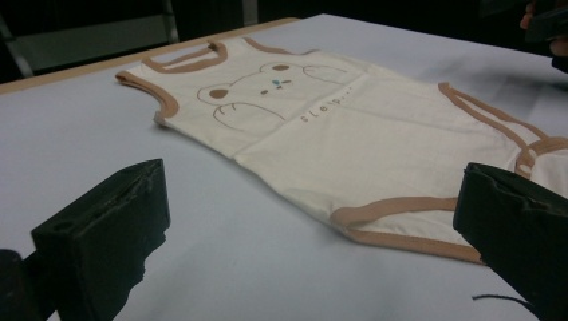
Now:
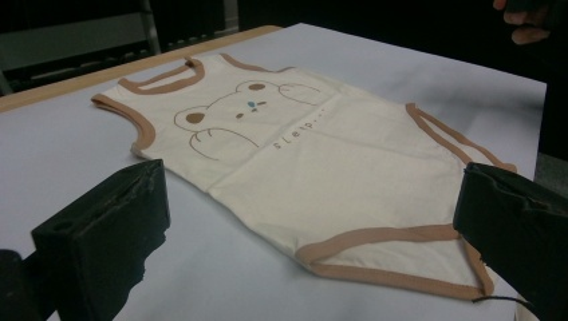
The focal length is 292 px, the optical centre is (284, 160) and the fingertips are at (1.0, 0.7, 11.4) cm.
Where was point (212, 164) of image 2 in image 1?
[237, 133]
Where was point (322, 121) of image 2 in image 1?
[350, 97]
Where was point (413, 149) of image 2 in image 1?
[450, 124]
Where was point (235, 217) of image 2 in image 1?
[262, 182]
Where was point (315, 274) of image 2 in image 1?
[352, 240]
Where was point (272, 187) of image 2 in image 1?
[301, 156]
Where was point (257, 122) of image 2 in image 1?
[283, 98]
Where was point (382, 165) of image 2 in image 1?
[418, 138]
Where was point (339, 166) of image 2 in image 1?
[371, 138]
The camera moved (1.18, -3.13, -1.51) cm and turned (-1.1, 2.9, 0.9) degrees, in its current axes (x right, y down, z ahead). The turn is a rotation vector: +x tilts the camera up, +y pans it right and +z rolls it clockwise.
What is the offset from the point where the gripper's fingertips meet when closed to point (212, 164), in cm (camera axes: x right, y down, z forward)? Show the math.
Match in image 1: (237, 133)
Lens distortion: small
Corrected for the turn = (237, 133) rotated by (1.1, -2.9, -0.9) degrees = (221, 128)
Parallax in y = 128 - 164 = -36 px
Pixels from centre = 128 - 160 = -32 px
Depth = (focal length * move down - pixels from centre * move ahead) / parallax = (292 * (-3.13) - (-32) * (-1.51)) / (-36) = (-913.96 - 48.32) / (-36) = -962.28 / (-36) = 26.7 cm
Right of the camera = (x - centre x) * depth / focal length = (212 - 284) * 26.7 / 292 = -6.6 cm
Down from the camera = (y - centre y) * depth / focal length = (164 - 160) * 26.7 / 292 = 0.4 cm
Offset = (right, down, depth) - fingertips = (-6.6, 0.4, 26.7) - (1.0, 0.7, 11.4) = (-7.6, -0.3, 15.3) cm
Between the fingers? no
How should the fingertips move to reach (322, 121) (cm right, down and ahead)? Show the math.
Match in image 1: (350, 97)
Lens distortion: small
Corrected for the turn = (350, 97) rotated by (1.1, -2.9, -0.9) degrees = (334, 91)
Parallax in y = 91 - 121 = -30 px
Pixels from centre = 91 - 160 = -69 px
Depth = (focal length * move down - pixels from centre * move ahead) / parallax = (292 * (-3.13) - (-69) * (-1.51)) / (-30) = (-913.96 - 104.19) / (-30) = -1018.15 / (-30) = 33.9 cm
Right of the camera ≈ 4.4 cm
Down from the camera ≈ -4.7 cm
Offset = (right, down, depth) - fingertips = (4.4, -4.7, 33.9) - (1.0, 0.7, 11.4) = (3.4, -5.4, 22.5) cm
Between the fingers? no
